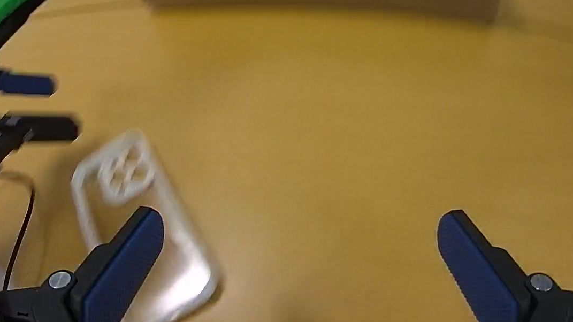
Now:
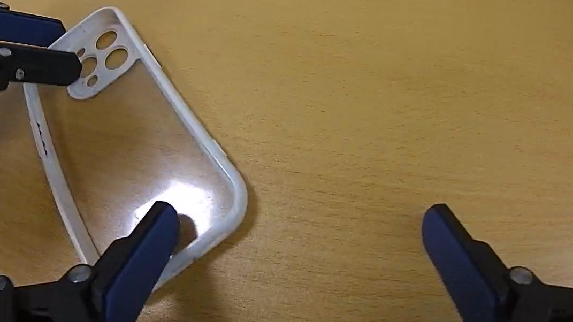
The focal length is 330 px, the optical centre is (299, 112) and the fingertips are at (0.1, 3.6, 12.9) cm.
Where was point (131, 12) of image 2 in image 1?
[150, 132]
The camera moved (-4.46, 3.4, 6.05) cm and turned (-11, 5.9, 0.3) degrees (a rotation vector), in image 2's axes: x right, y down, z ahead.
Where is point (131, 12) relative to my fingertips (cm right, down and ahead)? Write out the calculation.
In image 1: (150, 132)
Lens distortion: too large to triangulate
Estimated depth ≈ 17.9 cm
Right of the camera ≈ -10.4 cm
Down from the camera ≈ -6.2 cm
Offset = (right, down, depth) - fingertips = (-10.4, -6.2, 17.9) - (0.1, 3.6, 12.9) = (-10.5, -9.8, 5.0) cm
Between the fingers? no
